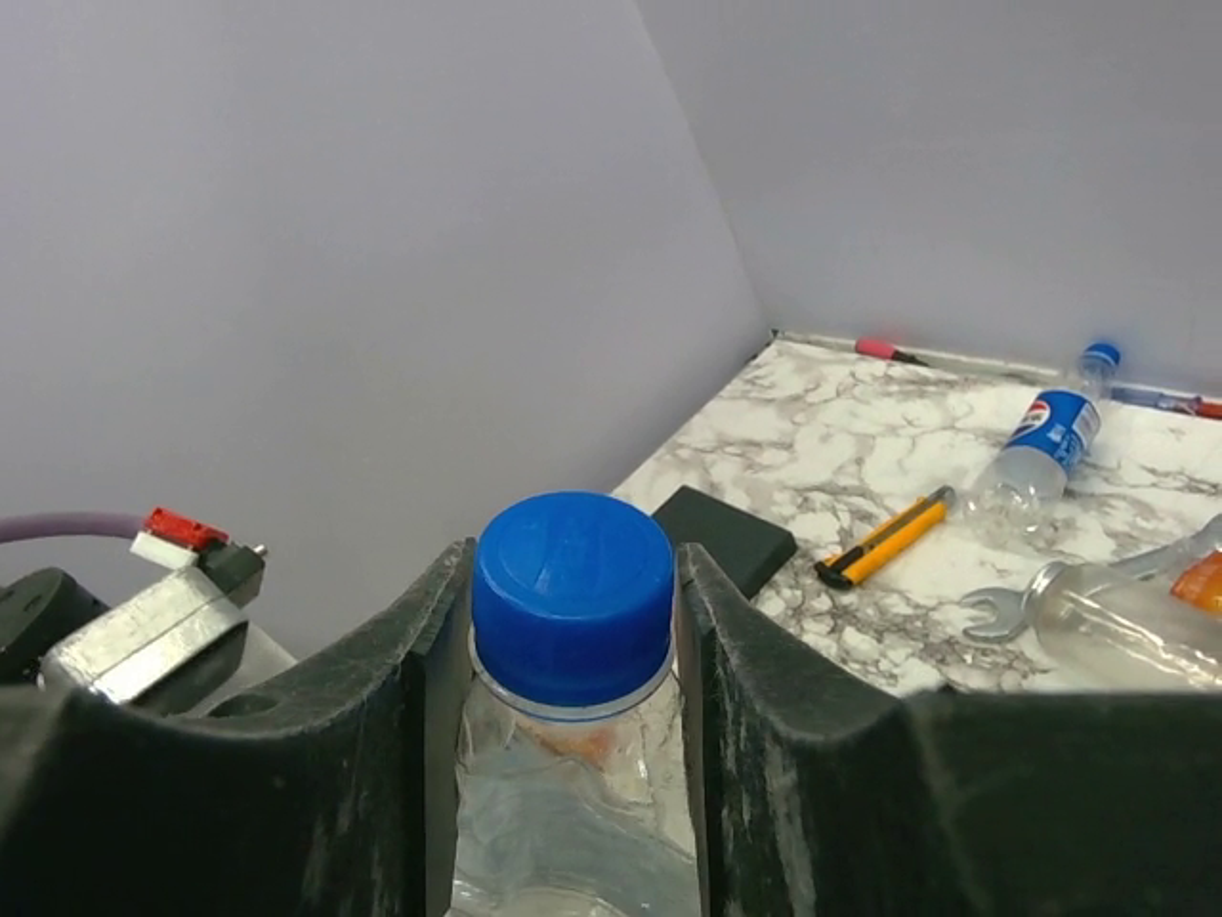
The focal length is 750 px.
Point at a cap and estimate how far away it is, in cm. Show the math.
Pixel: (575, 568)
Endpoints: (564, 706), (580, 493)
Size in pixels = √((580 - 564)² + (706 - 493)²) = 214 px
Actual size ≈ 3.7 cm
Distance from the camera = focal length · actual size / size in pixels = 750 · 3.7 / 214 = 13.0 cm
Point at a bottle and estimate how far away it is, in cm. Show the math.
Pixel: (1051, 440)
Endpoints: (1022, 420), (1079, 461)
Size in pixels = √((1079 - 1022)² + (461 - 420)²) = 70 px
Actual size ≈ 5.5 cm
Distance from the camera = focal length · actual size / size in pixels = 750 · 5.5 / 70 = 58.9 cm
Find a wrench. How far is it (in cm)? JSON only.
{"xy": [1007, 621], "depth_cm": 56.5}
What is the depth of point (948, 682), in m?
0.555
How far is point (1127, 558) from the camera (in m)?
0.564
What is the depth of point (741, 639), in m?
0.097
